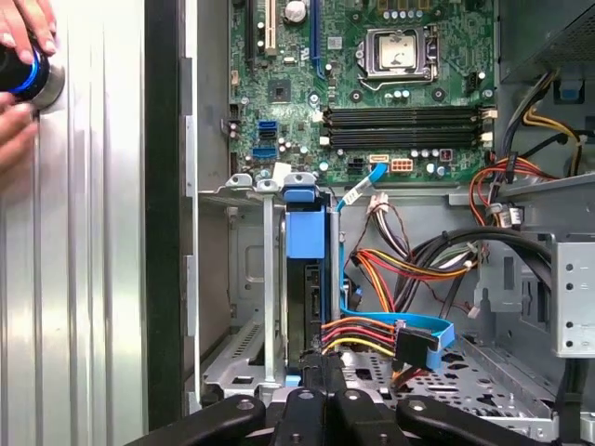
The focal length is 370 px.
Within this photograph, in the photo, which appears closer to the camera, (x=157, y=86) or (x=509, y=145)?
(x=157, y=86)

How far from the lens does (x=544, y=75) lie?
0.318 metres

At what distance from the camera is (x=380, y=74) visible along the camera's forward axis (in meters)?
0.338

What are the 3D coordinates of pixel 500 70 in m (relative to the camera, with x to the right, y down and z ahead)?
(0.190, -0.147, 0.339)

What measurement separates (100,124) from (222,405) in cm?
36.6

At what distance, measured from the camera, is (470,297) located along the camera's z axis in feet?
1.134

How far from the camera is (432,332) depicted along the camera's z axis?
21.9cm

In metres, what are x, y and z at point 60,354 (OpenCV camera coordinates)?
(-0.250, 0.135, 0.385)

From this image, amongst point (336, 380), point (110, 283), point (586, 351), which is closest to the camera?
point (336, 380)

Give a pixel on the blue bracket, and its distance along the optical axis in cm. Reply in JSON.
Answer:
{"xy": [306, 233], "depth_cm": 20.7}

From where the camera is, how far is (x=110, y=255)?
0.381m

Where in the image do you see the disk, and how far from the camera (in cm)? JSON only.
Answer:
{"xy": [306, 308], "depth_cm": 21.1}

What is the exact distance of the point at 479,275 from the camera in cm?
29.5

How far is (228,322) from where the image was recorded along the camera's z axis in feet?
1.138

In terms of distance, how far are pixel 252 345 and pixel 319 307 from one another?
0.320 ft

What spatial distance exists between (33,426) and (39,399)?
2.9 cm

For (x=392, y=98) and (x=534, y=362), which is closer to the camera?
(x=534, y=362)

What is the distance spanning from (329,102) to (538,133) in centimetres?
19.7

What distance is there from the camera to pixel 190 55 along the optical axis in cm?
20.1
